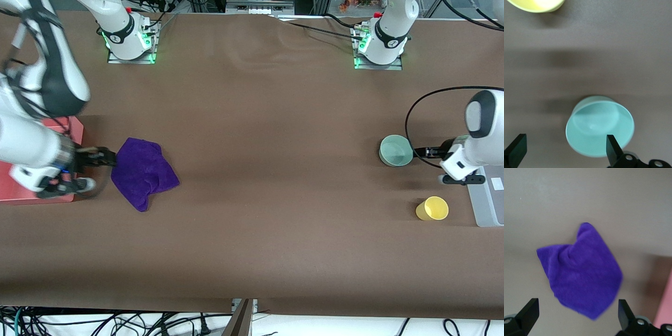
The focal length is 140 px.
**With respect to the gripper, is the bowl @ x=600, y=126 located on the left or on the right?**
Right, no doubt.

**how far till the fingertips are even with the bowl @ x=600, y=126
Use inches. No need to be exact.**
Roughly 5 inches.

